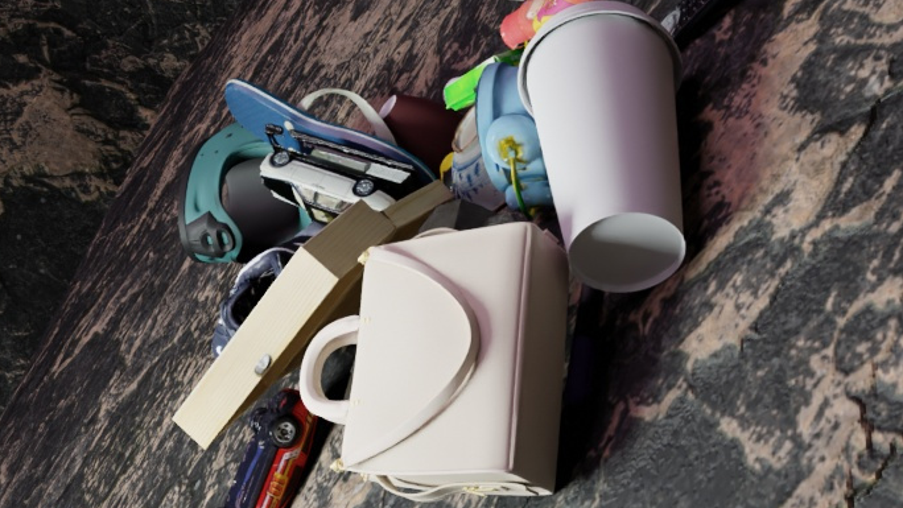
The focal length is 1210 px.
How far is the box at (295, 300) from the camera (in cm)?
117.2
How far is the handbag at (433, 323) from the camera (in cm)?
99.6
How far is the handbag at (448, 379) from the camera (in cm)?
86.7
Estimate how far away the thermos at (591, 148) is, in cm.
91.4
